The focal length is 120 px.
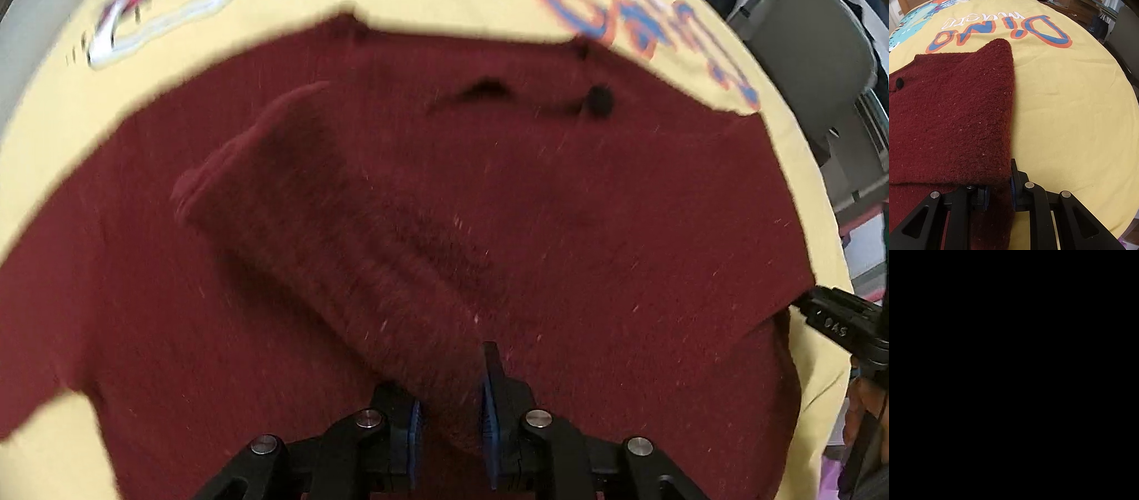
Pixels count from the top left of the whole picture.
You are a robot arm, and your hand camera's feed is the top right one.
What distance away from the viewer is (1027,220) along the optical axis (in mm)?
102

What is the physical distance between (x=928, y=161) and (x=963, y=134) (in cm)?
5.3

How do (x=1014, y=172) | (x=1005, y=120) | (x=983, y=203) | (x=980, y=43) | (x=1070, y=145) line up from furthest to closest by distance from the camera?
(x=980, y=43)
(x=1070, y=145)
(x=1005, y=120)
(x=1014, y=172)
(x=983, y=203)

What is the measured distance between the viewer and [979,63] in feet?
0.409

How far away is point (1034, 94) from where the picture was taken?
150 mm

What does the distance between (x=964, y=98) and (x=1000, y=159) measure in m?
0.074

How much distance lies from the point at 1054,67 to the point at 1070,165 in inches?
5.79

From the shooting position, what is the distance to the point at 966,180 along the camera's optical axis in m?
0.076

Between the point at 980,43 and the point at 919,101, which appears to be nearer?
the point at 919,101

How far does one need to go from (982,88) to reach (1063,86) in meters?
0.117

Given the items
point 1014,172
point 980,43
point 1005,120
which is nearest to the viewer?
point 1014,172

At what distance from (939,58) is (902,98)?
0.089m

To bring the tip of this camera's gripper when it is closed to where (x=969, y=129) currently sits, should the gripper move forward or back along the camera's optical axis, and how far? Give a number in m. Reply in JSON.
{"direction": "back", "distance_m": 0.020}

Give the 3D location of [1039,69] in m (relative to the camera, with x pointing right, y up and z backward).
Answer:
(0.040, 0.084, -0.165)

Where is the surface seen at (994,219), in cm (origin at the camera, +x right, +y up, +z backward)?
(-1.7, -9.3, -9.0)

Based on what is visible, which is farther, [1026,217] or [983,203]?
[1026,217]

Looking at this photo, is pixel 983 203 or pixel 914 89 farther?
pixel 914 89

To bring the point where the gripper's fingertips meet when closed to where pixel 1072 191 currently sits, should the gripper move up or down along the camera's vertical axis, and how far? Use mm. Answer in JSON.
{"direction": "down", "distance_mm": 34}

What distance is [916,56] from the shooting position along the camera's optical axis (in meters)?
0.148

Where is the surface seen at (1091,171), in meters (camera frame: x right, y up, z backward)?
(0.103, -0.057, -0.123)

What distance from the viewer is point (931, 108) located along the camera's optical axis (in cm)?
11.8

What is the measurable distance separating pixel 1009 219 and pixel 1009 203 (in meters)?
0.020

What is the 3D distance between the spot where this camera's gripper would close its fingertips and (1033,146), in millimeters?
39

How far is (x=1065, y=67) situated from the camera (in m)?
0.172

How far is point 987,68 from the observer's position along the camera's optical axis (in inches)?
4.73

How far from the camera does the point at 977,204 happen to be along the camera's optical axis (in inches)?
2.35

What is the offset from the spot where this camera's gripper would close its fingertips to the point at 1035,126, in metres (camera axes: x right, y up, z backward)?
(0.037, 0.041, -0.009)
